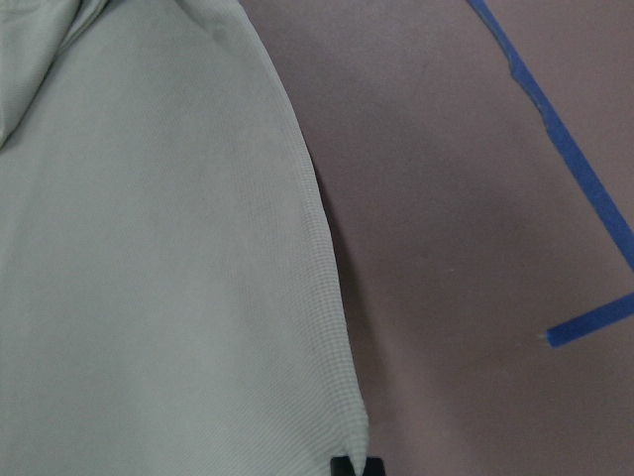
Question: how far away is the spot at 194,191 from the spot at 342,179
Report lengths in cm. Use a full sentence.
Answer: A straight line from the spot at 342,179 to the spot at 194,191 would be 10.6 centimetres long.

Question: Distance from the spot at 30,446 to the spot at 528,152? Report lengths in cm. Use a full sentence.
Answer: The 3D distance between the spot at 528,152 and the spot at 30,446 comes to 39.7 centimetres.

Question: Is the spot at 39,77 less than 20 centimetres from the camera? Reply YES or NO.
Answer: NO.

Question: Would the spot at 194,191 be more than 70 centimetres from the camera in this shot? Reply YES or NO.
Answer: NO.

Question: Are the camera and the spot at 220,117 less than 50 centimetres apart? Reply YES or NO.
Answer: YES.

Question: What depth does the camera see the spot at 30,446 at? Report lengths in cm. Use a full sentence.
Answer: The distance between the lens and the spot at 30,446 is 33.6 centimetres.

Question: How far is it from the spot at 220,117 over to the spot at 592,290? Report lengths in cm. Use a full sentence.
Answer: Taking depth into account, the spot at 220,117 and the spot at 592,290 are 25.7 centimetres apart.

Question: Check whether the distance from the camera to the spot at 592,290 exceeds 10 centimetres. Reply YES or NO.
Answer: YES.

